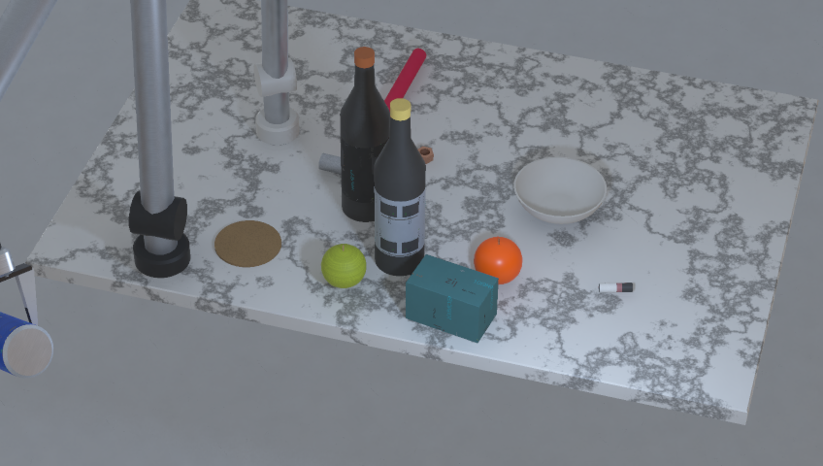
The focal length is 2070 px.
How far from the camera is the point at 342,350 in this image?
4.339 metres

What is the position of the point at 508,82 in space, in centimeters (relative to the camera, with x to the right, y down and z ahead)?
(16.3, -25.5, 349.5)

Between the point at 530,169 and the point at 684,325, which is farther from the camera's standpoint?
the point at 530,169

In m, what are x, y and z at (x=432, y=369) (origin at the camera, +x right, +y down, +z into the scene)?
(0.043, 0.283, 4.301)

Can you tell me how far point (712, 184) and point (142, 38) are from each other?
0.969 meters

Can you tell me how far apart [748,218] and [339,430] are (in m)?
1.223

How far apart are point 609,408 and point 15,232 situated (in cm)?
138.8

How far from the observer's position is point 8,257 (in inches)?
99.35

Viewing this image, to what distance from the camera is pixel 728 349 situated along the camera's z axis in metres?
3.028

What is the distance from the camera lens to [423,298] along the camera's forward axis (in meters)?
3.024

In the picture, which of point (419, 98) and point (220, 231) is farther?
point (419, 98)

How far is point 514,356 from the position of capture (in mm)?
3013

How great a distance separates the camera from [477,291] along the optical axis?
9.859 feet

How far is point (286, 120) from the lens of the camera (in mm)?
3357

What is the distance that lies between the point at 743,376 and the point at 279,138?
862mm

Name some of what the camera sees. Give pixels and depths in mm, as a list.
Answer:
- bottle (399,197): 3032 mm
- bowl (560,189): 3282 mm

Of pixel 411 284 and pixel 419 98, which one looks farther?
pixel 419 98

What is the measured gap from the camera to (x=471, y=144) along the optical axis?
337.2cm
